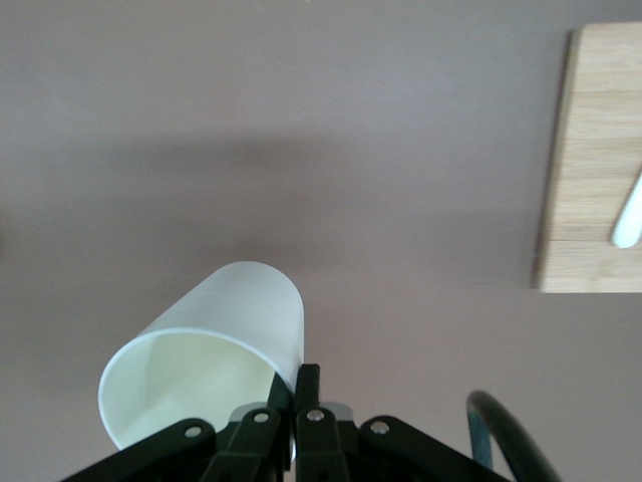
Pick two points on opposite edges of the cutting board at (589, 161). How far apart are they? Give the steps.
Actual span ≈ 23.9 cm
Edges: (589, 25), (589, 291)
Apparent span = 291 − 25 = 266 px
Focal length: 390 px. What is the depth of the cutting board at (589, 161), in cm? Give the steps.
Depth = focal length × actual span / apparent span = 390 × 23.9 / 266 = 35.0 cm
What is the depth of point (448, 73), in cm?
34.2
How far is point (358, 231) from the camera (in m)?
0.39
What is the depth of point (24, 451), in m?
0.48
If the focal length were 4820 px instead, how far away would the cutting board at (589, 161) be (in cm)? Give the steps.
Depth = focal length × actual span / apparent span = 4820 × 23.9 / 266 = 433.1 cm
